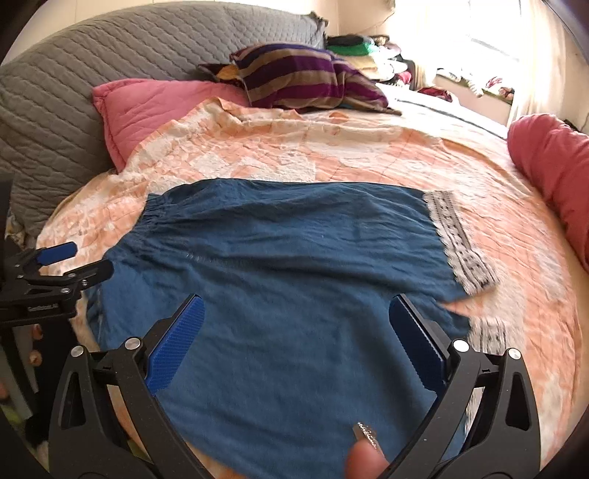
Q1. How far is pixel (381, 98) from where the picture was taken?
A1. It's 70.0 centimeters away.

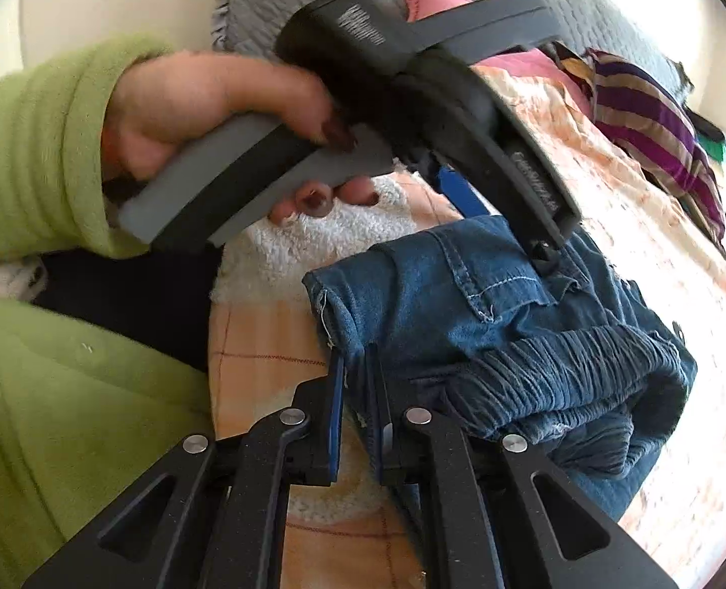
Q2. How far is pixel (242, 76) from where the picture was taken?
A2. It's 8.1 centimeters away.

